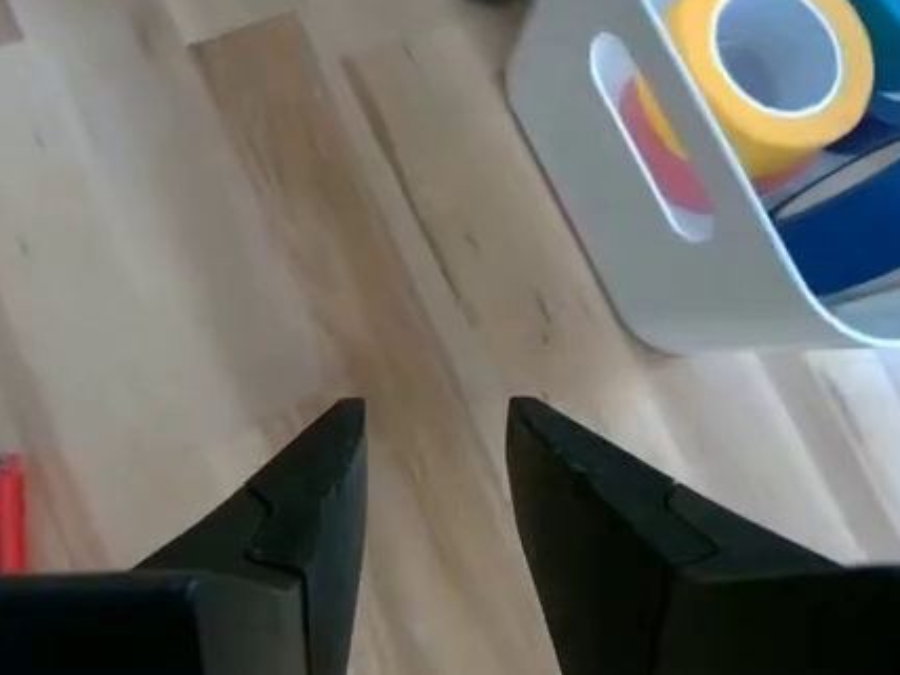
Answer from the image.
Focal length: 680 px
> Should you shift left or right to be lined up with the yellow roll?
right
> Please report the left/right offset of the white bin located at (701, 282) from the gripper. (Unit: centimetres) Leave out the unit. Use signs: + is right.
7.3
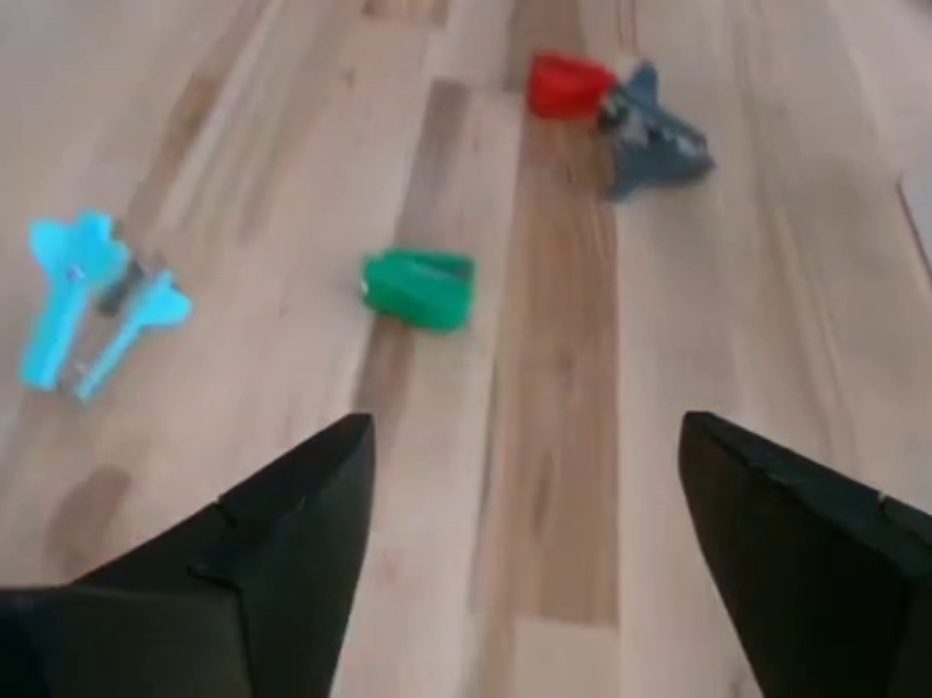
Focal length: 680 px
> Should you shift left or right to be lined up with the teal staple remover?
left
